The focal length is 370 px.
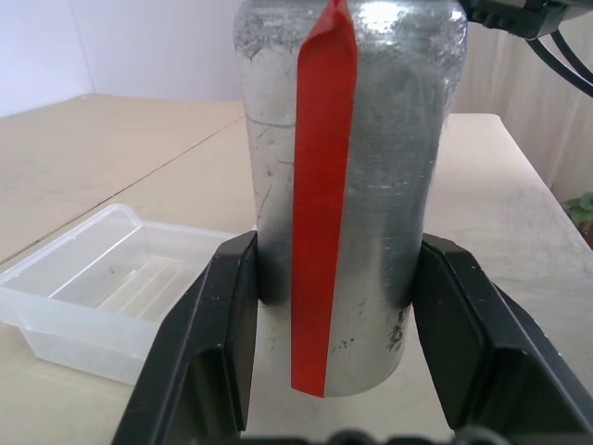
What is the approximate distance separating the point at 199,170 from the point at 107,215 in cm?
19.0

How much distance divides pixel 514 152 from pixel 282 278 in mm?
460

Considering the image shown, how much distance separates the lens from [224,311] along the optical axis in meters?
0.066

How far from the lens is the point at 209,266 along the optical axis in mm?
78

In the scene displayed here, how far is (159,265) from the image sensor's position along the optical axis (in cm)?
24.5

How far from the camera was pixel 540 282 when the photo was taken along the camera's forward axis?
8.95 inches

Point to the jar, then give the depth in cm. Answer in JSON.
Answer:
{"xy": [347, 186], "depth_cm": 6.9}

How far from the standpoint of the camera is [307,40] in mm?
63

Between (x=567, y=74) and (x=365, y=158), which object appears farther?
(x=567, y=74)

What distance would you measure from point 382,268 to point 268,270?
2.6 centimetres

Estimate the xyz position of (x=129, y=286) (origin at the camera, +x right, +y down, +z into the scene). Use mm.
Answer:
(-106, 40, 224)

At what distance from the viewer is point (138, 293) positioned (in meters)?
0.218

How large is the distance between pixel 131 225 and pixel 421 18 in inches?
8.94

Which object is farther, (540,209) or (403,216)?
(540,209)

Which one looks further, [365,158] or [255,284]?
[255,284]

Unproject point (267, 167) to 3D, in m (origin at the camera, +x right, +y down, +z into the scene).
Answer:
(-0.007, -0.011, 0.075)

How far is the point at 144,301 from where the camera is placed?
212 millimetres

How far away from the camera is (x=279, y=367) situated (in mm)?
97
